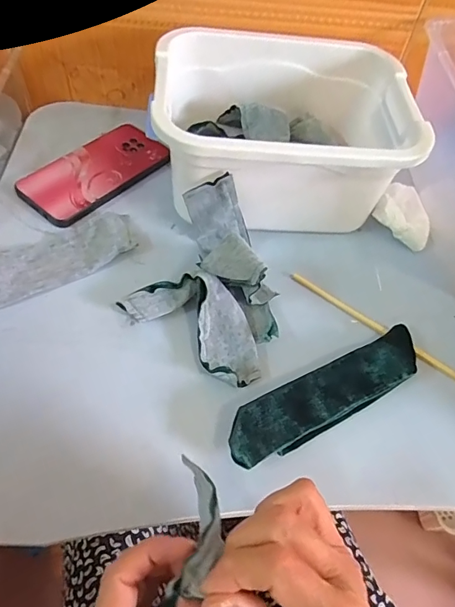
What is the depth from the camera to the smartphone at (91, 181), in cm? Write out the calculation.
Edges: (33, 208), (157, 141)
Real span parallel to the image plane ≈ 15.7 cm
Apparent span = √((157 - 33)² + (208 - 141)²) = 141 px
Focal length ≈ 440 px
Depth = focal length × real span / apparent span = 440 × 15.7 / 141 = 49.0 cm
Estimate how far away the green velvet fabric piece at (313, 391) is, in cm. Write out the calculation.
Edges: (229, 448), (415, 351)
Real span parallel to the image plane ≈ 17.3 cm
Apparent span = √((415 - 229)² + (448 - 351)²) = 210 px
Depth = focal length × real span / apparent span = 440 × 17.3 / 210 = 36.2 cm
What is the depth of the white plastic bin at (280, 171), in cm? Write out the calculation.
Edges: (153, 130), (434, 130)
Real span parallel to the image plane ≈ 29.8 cm
Apparent span = 434 - 153 = 281 px
Depth = focal length × real span / apparent span = 440 × 29.8 / 281 = 46.7 cm
